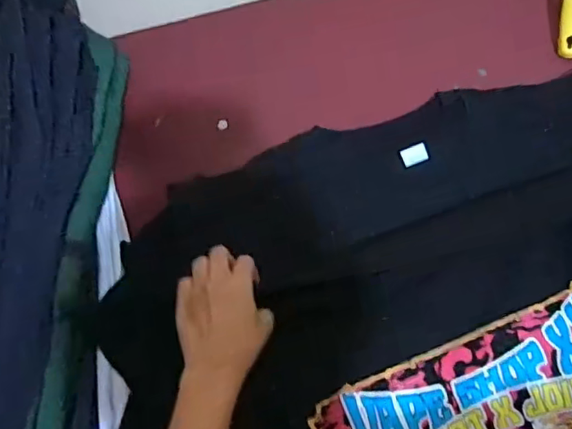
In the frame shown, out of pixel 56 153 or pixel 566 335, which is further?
pixel 56 153

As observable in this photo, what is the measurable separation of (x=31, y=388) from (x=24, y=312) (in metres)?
0.054

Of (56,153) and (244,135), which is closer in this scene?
(56,153)

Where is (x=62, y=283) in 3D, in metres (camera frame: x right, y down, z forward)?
(-0.170, 0.050, 0.484)

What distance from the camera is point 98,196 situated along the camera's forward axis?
556mm

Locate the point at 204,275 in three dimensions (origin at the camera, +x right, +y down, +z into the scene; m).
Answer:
(-0.063, 0.048, 0.492)

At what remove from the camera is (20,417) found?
45.0 cm

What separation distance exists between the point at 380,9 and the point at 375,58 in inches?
2.76

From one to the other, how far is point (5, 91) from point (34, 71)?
3.5cm

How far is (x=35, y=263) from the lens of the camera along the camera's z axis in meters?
0.471

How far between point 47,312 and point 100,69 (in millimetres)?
273

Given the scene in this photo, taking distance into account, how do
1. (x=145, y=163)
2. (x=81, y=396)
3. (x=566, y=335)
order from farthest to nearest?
1. (x=145, y=163)
2. (x=81, y=396)
3. (x=566, y=335)

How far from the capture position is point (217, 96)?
0.666 m

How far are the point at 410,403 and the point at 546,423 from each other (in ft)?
0.370

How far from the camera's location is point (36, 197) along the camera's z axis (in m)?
0.482

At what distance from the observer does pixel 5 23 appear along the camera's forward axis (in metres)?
0.517

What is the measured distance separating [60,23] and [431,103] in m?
0.386

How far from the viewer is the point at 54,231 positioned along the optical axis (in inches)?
19.07

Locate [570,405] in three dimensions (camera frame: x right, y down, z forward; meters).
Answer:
(0.236, 0.157, 0.429)

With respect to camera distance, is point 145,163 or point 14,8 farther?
point 145,163

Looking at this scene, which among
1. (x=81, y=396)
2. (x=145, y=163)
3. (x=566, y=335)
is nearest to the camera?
(x=566, y=335)

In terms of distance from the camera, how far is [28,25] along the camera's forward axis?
53.1cm

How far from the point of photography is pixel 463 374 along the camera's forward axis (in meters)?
0.467
